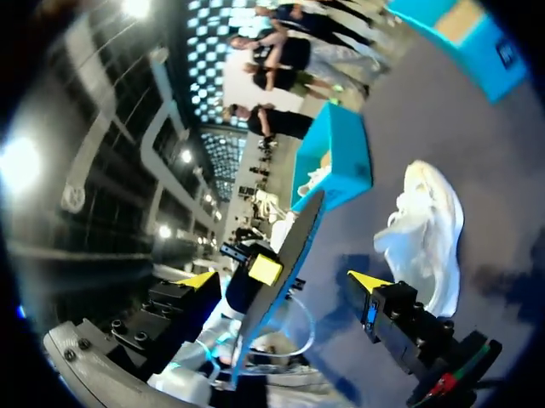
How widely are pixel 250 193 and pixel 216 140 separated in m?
2.74

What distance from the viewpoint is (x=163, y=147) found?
5.28 metres

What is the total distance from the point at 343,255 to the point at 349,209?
15.4 centimetres

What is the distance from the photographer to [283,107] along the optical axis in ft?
17.95

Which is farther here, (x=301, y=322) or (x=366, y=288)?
(x=301, y=322)

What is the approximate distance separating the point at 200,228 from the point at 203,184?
2.01 meters

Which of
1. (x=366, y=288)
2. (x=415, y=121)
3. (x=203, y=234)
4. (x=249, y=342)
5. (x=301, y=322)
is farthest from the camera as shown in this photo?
(x=203, y=234)

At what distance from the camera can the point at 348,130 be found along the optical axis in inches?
19.99

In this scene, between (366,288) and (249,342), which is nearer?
(366,288)

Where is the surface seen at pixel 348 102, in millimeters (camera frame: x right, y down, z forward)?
(963, -1590, 2207)

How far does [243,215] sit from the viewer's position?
7204 mm

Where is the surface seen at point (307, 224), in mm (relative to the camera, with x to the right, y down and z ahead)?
(21, 14, 156)

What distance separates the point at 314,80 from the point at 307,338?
3.04m

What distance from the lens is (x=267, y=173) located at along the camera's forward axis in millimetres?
7426

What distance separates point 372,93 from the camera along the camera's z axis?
482 mm

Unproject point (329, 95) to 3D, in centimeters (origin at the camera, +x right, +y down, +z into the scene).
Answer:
(90.2, -227.4, 299.4)

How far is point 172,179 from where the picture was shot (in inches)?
244.97

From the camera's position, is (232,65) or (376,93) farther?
(232,65)

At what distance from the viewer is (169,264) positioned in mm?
6281

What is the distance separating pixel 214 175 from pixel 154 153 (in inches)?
127.39

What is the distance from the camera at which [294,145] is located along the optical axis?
481.8cm

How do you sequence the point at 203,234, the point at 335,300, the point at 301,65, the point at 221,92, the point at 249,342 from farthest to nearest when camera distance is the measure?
1. the point at 203,234
2. the point at 221,92
3. the point at 301,65
4. the point at 335,300
5. the point at 249,342

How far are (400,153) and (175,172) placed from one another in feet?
25.47
